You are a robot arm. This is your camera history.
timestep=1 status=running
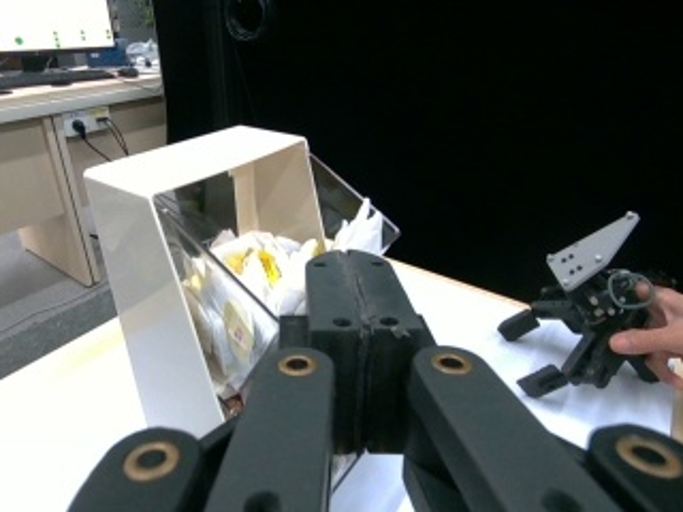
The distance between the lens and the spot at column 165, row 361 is 0.299 m.
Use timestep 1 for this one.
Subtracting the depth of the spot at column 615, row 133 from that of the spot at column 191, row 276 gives -0.610 m.
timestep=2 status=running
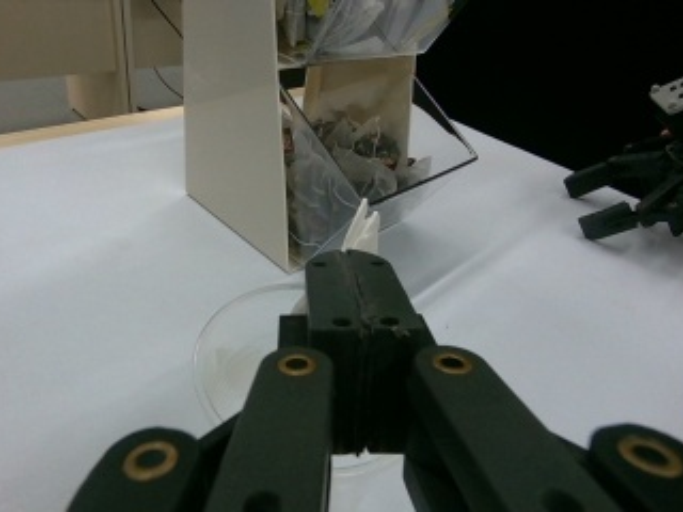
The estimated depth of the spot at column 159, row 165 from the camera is 0.401 m.
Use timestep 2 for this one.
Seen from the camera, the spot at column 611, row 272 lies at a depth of 0.395 m.
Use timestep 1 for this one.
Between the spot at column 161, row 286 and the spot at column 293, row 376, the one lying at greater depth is the spot at column 161, row 286.
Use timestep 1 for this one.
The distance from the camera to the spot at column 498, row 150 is 1.004 m.
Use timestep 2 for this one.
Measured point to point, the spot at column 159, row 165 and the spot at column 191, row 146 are 0.081 m apart.
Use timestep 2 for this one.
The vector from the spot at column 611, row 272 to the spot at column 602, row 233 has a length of 0.040 m.
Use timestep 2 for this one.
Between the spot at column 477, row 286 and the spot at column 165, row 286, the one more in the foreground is the spot at column 165, row 286.
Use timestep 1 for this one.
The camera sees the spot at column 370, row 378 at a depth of 0.084 m.
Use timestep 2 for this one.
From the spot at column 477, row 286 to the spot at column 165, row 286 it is 0.216 m.
